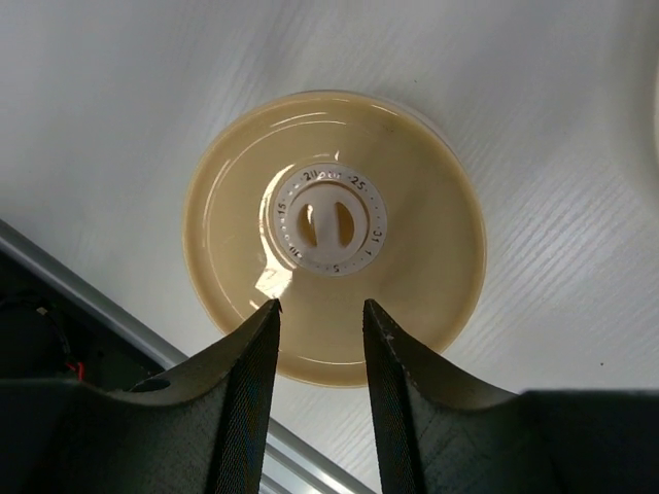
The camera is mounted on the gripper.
Out of pixel 58,270 and pixel 551,174, the one further from the camera is pixel 58,270.
